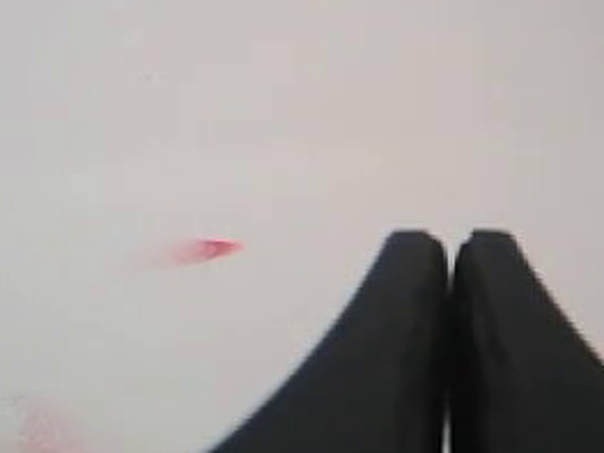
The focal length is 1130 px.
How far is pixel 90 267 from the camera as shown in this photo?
1.588ft

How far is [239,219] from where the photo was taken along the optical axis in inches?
19.34

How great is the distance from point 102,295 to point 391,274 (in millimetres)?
372

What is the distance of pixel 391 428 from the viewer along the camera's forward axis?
0.079 metres

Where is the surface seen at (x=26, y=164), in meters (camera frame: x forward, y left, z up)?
(0.556, 0.129, 0.031)

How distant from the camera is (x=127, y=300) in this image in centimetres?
46.2

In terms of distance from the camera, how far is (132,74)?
2.001ft

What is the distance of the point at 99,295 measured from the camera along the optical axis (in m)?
0.468

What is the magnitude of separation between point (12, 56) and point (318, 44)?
175 millimetres

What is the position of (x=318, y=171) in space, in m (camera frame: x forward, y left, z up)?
(0.508, -0.007, 0.024)

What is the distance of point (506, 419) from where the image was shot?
0.081 meters

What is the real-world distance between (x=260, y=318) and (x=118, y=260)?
3.03 inches

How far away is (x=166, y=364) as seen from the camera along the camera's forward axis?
430 millimetres

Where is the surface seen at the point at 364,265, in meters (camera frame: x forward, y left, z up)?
(0.452, -0.024, -0.015)

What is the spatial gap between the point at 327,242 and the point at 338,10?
20.8cm

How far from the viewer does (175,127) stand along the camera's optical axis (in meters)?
0.560

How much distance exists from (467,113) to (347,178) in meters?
0.068

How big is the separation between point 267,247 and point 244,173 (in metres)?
0.057
